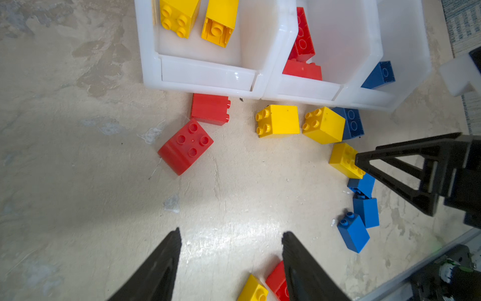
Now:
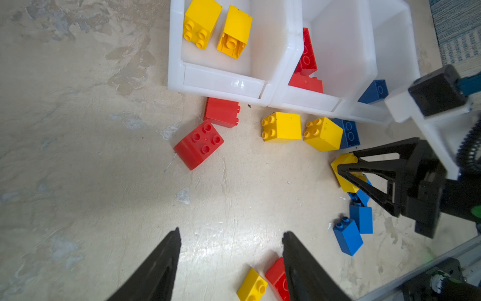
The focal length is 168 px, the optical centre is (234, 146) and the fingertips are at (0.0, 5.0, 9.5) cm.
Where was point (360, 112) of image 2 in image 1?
[363, 99]
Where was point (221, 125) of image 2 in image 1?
[210, 123]
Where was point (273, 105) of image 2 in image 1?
[267, 97]
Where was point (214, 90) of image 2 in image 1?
[198, 85]
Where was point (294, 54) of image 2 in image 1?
[288, 37]
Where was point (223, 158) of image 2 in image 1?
[214, 159]
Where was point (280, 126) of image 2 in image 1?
[275, 120]
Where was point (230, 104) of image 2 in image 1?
[218, 99]
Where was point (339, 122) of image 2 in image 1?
[341, 111]
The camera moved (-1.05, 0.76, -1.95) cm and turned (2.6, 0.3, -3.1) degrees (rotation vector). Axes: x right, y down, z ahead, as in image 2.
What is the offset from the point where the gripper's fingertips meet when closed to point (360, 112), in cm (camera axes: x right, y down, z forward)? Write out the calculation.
Match in image 1: (363, 99)
Lens distortion: small
With the camera's turn undone = (363, 99) rotated by (-2.6, -0.3, 3.1) degrees = (362, 114)
Parallax in x = 362 - 360 = 2 px, too small to triangulate
Depth ~ 25.4 cm
Right of the camera ~ 19.1 cm
Down from the camera ~ -4.8 cm
Offset = (right, down, depth) - fingertips = (19.1, -4.8, 25.4) - (0.0, 5.0, 9.5) = (19.1, -9.8, 15.9) cm
Would the fingertips close on that exact spot? no
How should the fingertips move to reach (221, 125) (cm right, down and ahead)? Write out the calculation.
Match in image 1: (210, 123)
Lens distortion: small
With the camera's turn undone = (210, 123) rotated by (-2.6, -0.3, 3.1) degrees = (210, 129)
Parallax in x = 210 - 221 = -11 px
Pixels from centre = 210 - 234 = -24 px
Depth = (focal length * move right - pixels from centre * move ahead) / parallax = (168 * (-1.05) - (-24) * (-1.95)) / (-11) = (-176.4 - 46.8) / (-11) = -223.2 / (-11) = 20.3 cm
Right of the camera = (x - centre x) * depth / focal length = (221 - 234) * 20.3 / 168 = -1.6 cm
Down from the camera = (y - centre y) * depth / focal length = (125 - 146) * 20.3 / 168 = -2.5 cm
Offset = (right, down, depth) - fingertips = (-1.6, -2.5, 20.3) - (0.0, 5.0, 9.5) = (-1.6, -7.5, 10.8) cm
Would the fingertips close on that exact spot? no
